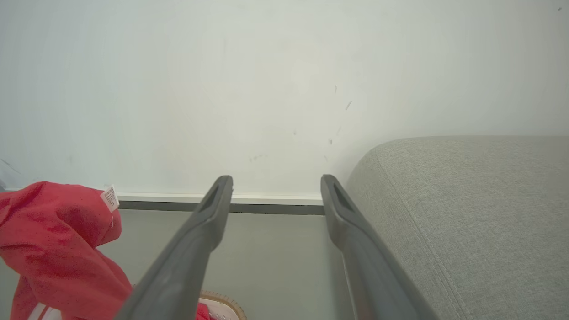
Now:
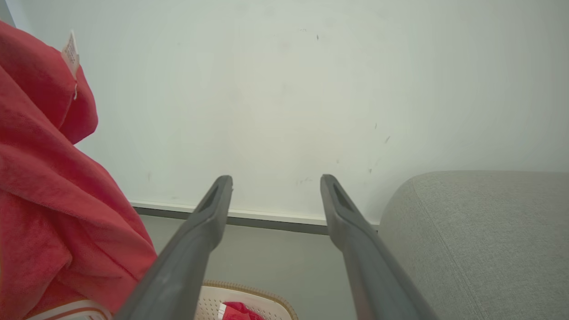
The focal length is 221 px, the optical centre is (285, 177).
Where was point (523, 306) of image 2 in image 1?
[518, 305]
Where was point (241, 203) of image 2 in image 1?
[188, 186]
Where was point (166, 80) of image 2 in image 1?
[68, 32]
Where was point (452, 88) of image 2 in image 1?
[419, 40]
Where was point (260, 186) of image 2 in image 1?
[207, 165]
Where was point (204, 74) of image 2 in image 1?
[116, 21]
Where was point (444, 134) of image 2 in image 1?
[409, 97]
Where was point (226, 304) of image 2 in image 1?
hidden
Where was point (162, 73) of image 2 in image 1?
[62, 23]
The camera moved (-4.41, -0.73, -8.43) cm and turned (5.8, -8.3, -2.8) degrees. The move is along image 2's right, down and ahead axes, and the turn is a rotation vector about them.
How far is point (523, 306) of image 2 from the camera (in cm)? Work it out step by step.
Match in image 1: (518, 305)
Lens distortion: too large to triangulate
Estimated depth ≈ 20.2 cm
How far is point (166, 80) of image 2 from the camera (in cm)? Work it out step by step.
Match in image 1: (68, 32)
Lens distortion: too large to triangulate
Estimated depth ≈ 60.9 cm
